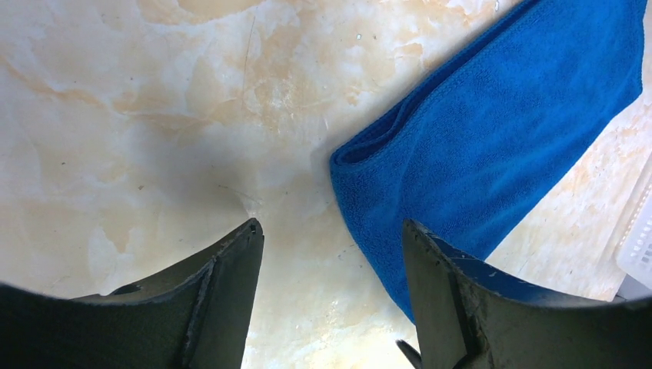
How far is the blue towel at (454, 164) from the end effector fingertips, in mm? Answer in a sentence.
Right now, the blue towel at (454, 164) is 106 mm from the gripper tips.
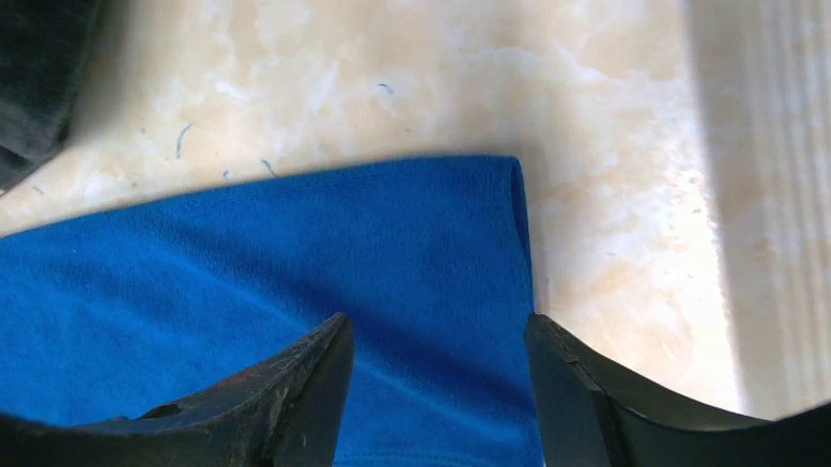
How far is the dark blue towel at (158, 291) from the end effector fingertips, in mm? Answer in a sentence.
Right now, the dark blue towel at (158, 291) is 175 mm from the gripper tips.
